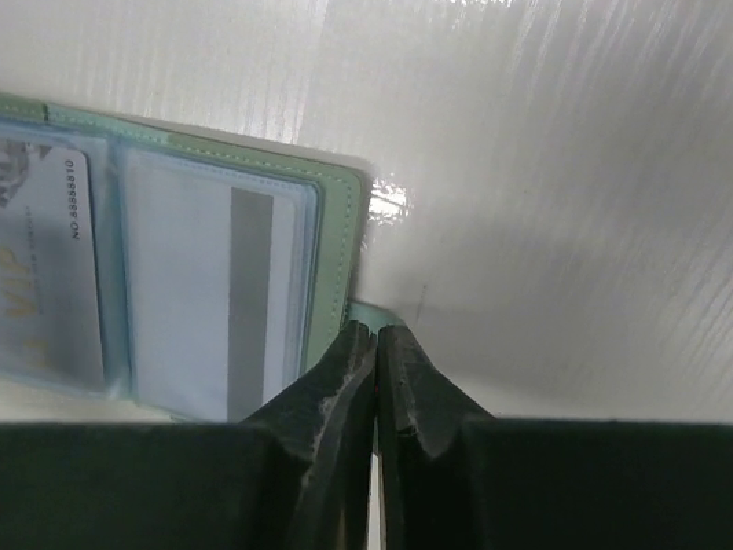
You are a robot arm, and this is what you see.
Weighing the point at x=48, y=290 against the point at x=260, y=149 for camera distance, the nearer is the point at x=260, y=149.
The depth of the point at x=387, y=310 is 168mm.
From the camera's viewpoint, the farther of the point at x=340, y=431 and the point at x=30, y=176 is the point at x=30, y=176.
In this image, the depth of the point at x=669, y=143 is roughly 133mm.
Relative to the camera, the point at x=21, y=431 sits at a depth of 34mm.
